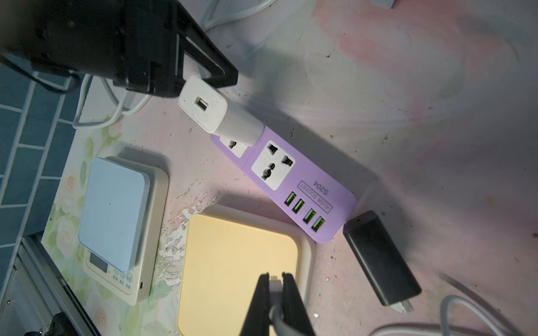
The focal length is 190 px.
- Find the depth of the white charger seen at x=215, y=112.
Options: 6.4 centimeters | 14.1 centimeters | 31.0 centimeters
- 14.1 centimeters
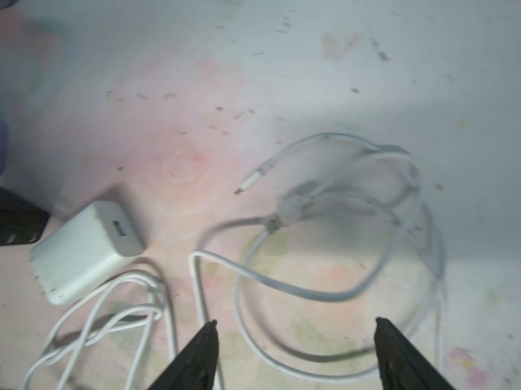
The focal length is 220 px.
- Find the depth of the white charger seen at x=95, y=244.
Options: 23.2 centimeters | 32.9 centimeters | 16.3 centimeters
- 16.3 centimeters
